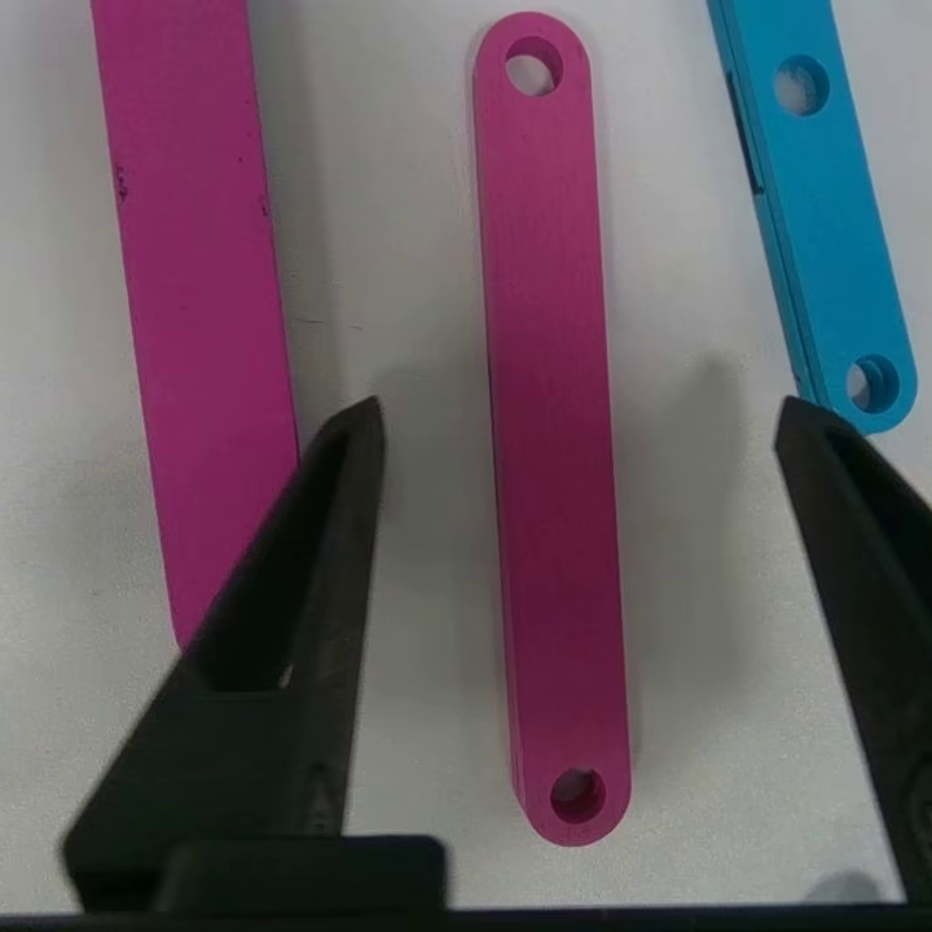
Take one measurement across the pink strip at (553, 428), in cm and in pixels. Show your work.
Physical span ≈ 1.9 cm
Opposite edges: (492, 432), (612, 425)
Apparent span = √((612 − 492)² + (432 − 425)²) = 120 px
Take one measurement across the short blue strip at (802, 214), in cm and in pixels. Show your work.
Physical span ≈ 2.0 cm
Opposite edges: (759, 224), (876, 198)
Apparent span = √((876 − 759)² + (224 − 198)²) = 120 px
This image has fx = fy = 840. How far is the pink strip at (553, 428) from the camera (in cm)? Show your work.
Depth = focal length × physical span ÷ apparent span = 840 × 1.9 ÷ 120 = 13.3 cm
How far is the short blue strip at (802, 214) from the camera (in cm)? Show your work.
Depth = focal length × physical span ÷ apparent span = 840 × 2.0 ÷ 120 = 14.0 cm
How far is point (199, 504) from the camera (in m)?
0.12
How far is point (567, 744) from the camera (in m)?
0.13
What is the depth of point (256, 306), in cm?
11.9
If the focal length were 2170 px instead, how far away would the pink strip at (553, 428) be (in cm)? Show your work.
Depth = focal length × physical span ÷ apparent span = 2170 × 1.9 ÷ 120 = 34.4 cm
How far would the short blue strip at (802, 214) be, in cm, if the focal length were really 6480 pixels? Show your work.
Depth = focal length × physical span ÷ apparent span = 6480 × 2.0 ÷ 120 = 108.0 cm
